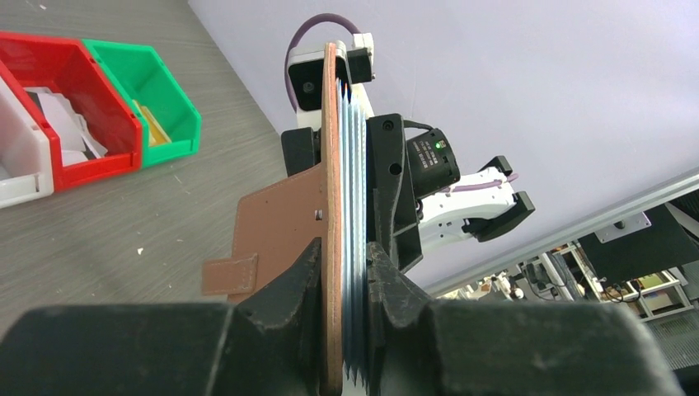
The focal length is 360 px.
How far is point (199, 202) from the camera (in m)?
0.607
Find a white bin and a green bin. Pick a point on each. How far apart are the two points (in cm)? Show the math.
White bin: at (25, 154), depth ≈ 38.0 cm
Green bin: at (137, 72), depth ≈ 58.2 cm
Gap across the image ≈ 16.2 cm
Depth gap = 58.2 - 38.0 = 20.2 cm
Total distance = √(gap across the image² + depth gap²) = √(16.2² + 20.2²) = 25.9 cm
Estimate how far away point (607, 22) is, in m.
0.686
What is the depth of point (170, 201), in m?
0.560
